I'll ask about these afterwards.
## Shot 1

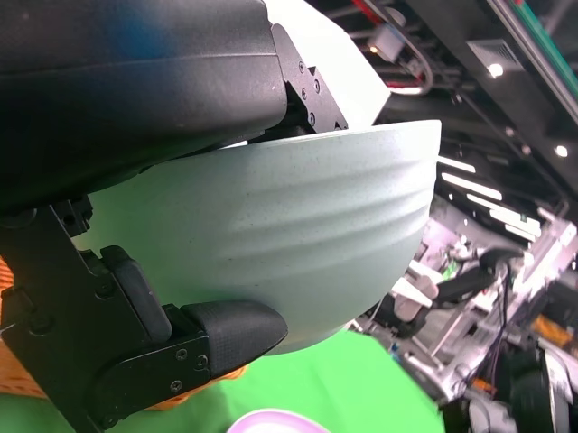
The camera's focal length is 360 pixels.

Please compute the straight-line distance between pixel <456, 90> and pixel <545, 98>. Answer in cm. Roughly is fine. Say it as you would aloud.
one hundred fifteen centimetres
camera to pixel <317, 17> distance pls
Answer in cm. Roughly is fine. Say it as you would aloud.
two hundred four centimetres
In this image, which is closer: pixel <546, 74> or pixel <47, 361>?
pixel <47, 361>
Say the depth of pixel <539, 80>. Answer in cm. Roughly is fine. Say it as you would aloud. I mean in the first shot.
three hundred seventy-five centimetres
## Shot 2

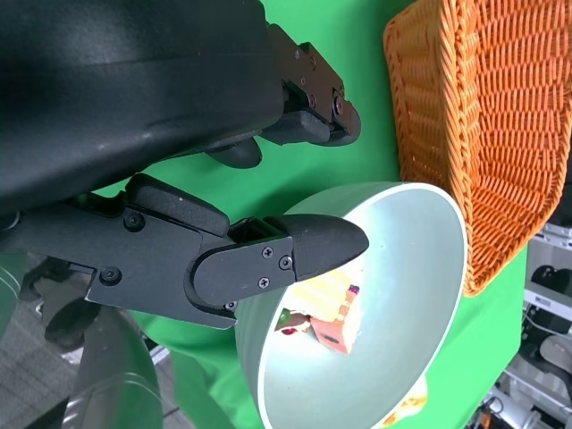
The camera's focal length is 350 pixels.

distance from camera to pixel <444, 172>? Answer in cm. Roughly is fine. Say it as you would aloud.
twenty-eight centimetres
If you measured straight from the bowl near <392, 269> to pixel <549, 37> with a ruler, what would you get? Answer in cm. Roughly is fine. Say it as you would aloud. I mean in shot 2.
twenty-five centimetres
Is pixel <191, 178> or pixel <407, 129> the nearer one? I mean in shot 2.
pixel <191, 178>
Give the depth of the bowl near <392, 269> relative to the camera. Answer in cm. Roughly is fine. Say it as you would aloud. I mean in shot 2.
thirty-three centimetres
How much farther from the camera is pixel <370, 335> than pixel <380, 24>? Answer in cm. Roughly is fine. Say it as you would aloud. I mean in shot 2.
five centimetres
